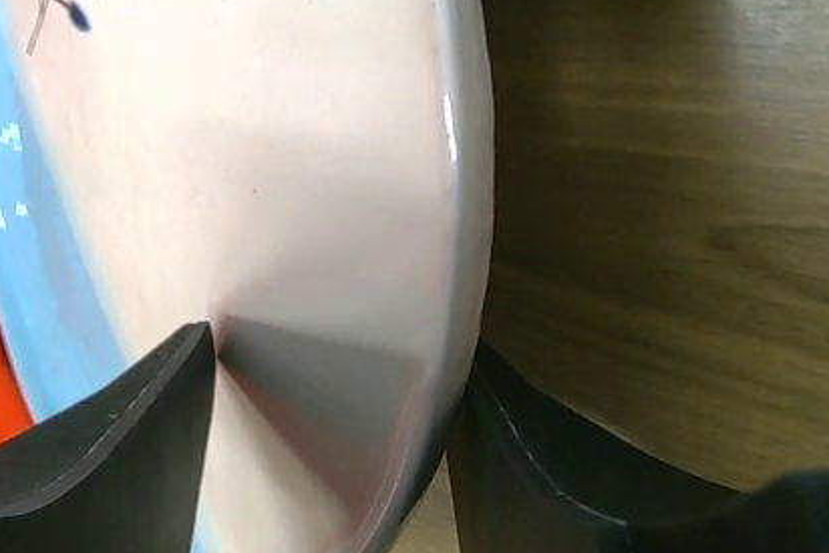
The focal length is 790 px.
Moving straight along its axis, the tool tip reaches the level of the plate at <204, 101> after 3.1 centimetres.
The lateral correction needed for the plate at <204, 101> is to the left.
